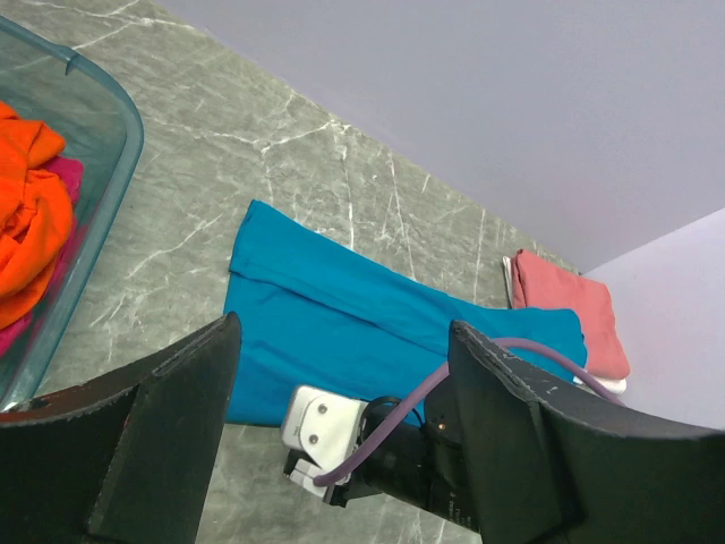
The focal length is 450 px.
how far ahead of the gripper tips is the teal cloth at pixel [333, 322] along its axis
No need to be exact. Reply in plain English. Looks like 21 cm.
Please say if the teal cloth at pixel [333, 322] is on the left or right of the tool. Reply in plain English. It's left for the teal cloth at pixel [333, 322].
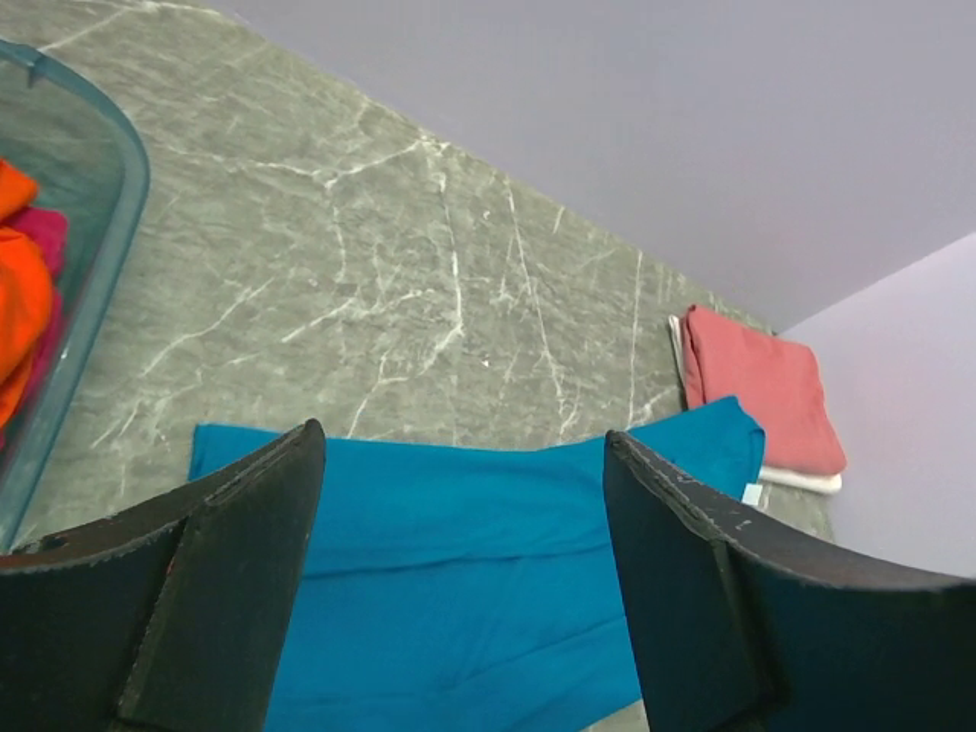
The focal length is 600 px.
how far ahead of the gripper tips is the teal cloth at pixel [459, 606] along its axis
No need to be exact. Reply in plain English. Looks like 7 cm.
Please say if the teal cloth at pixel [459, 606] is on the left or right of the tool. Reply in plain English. It's left for the teal cloth at pixel [459, 606].
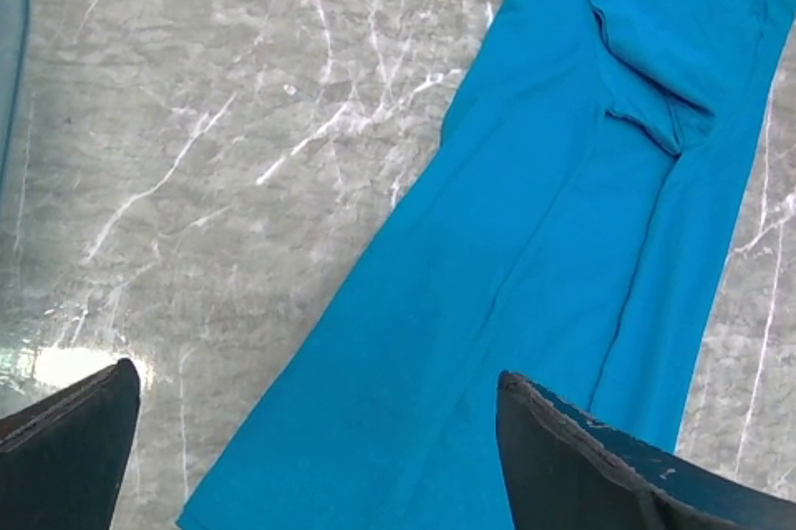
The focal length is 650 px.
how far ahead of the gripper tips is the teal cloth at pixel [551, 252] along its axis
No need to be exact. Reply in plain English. Looks like 21 cm.
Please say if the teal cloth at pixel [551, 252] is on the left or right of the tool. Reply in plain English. It's right for the teal cloth at pixel [551, 252].
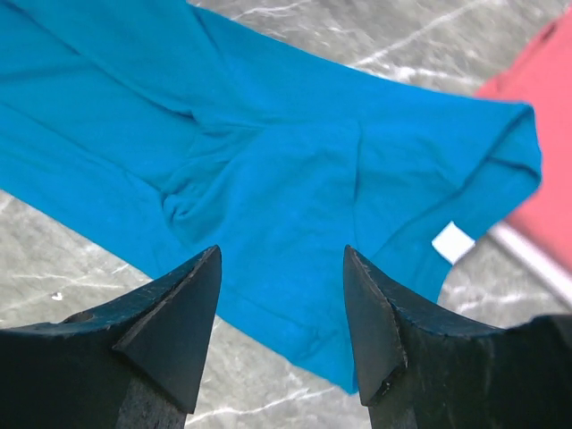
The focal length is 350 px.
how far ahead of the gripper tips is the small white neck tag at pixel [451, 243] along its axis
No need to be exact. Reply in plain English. Looks like 8 cm.
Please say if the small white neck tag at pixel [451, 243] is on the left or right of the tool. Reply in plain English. It's right for the small white neck tag at pixel [451, 243].
